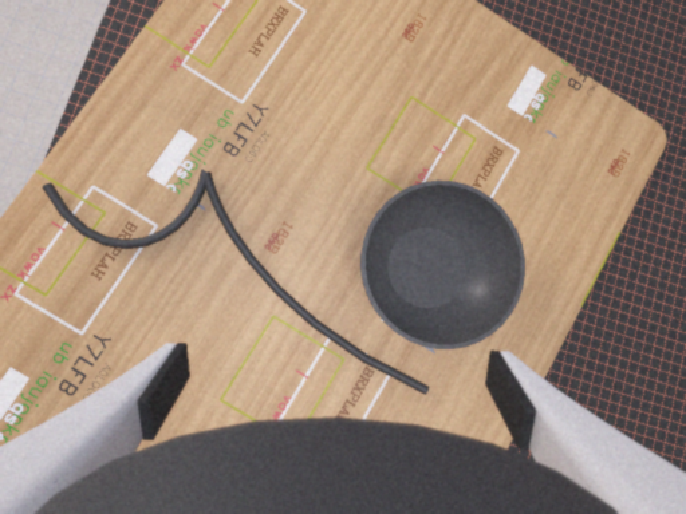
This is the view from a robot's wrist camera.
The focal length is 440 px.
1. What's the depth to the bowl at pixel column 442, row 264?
12.4 inches
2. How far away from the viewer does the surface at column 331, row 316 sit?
12.0 inches
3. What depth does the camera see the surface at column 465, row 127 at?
13.0 inches
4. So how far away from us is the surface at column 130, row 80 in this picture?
12.0 inches
